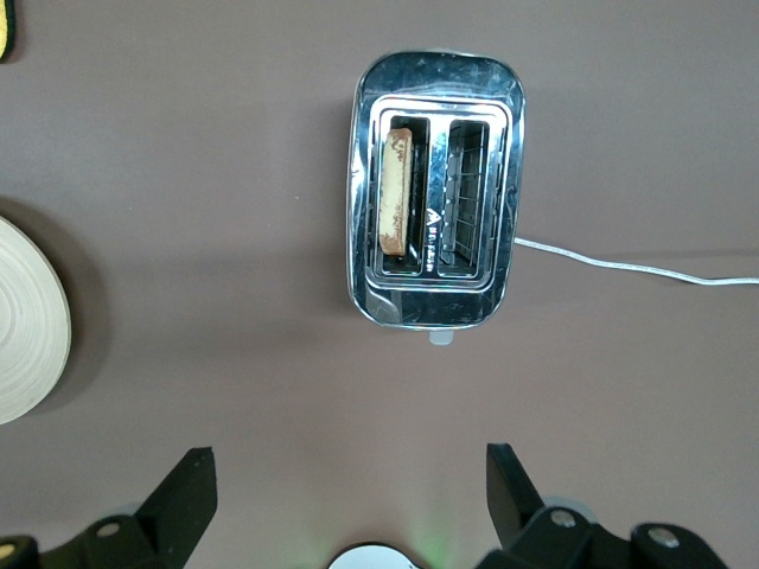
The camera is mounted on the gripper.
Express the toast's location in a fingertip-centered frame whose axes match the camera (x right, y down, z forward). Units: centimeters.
(2.3, -14.2, 25.4)
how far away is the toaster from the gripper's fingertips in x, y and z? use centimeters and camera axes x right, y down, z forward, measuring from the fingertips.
(9.7, -4.4, 26.6)
